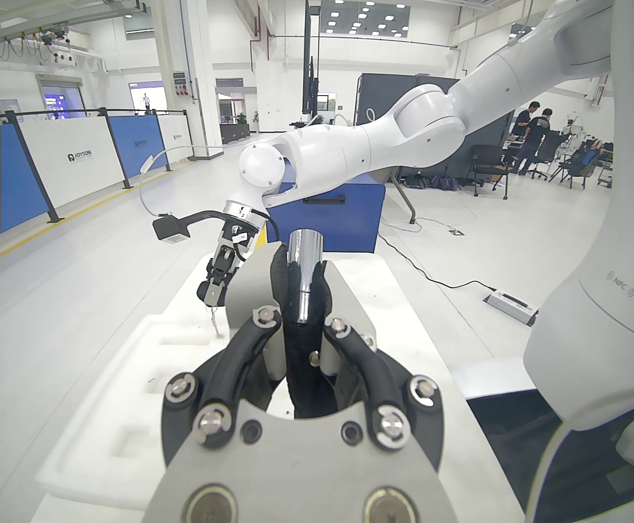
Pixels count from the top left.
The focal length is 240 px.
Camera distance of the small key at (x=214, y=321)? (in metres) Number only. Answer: 0.472
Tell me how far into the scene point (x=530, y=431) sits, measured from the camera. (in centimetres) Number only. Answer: 58.1
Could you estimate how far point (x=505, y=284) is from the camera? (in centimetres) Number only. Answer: 171.2
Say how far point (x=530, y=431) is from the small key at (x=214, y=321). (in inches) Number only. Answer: 34.3
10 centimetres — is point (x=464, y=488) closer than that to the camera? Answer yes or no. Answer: No.
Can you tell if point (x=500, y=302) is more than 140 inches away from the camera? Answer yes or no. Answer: No.
